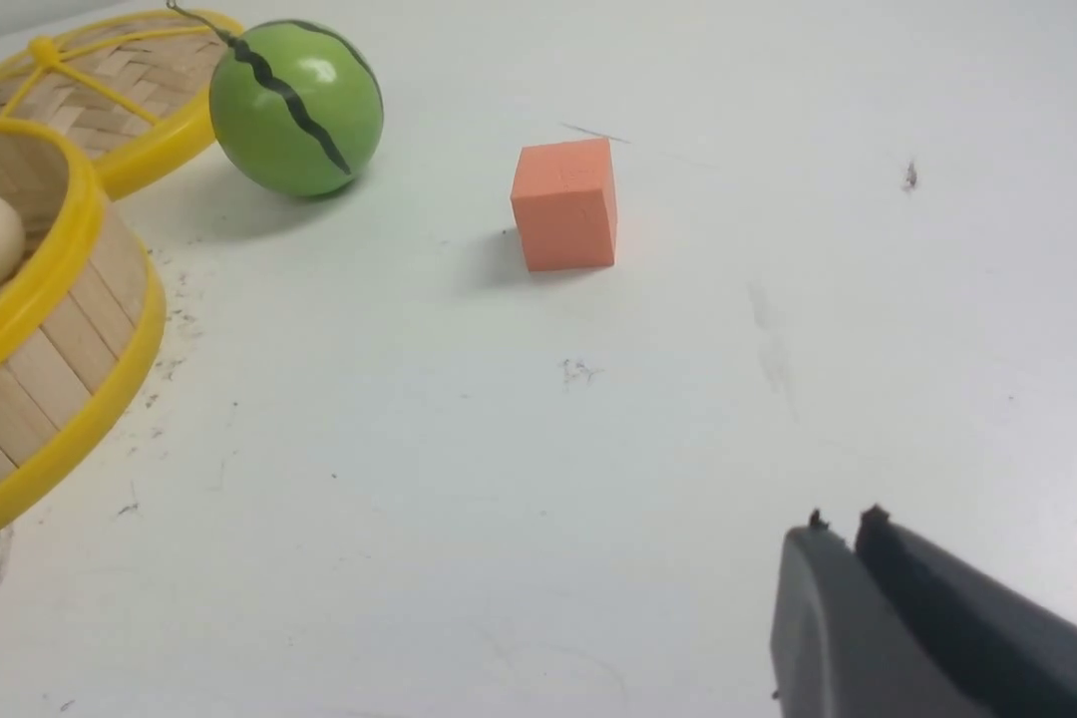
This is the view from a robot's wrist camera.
Operator: After a top-bottom mirror of this image, would the green watermelon ball near [295, 96] sit in the left or right half?
Robot: left
Operator: Would a right-to-left scan of this photo reach the orange cube near [561, 190] before the green watermelon ball near [295, 96]?
Robot: yes
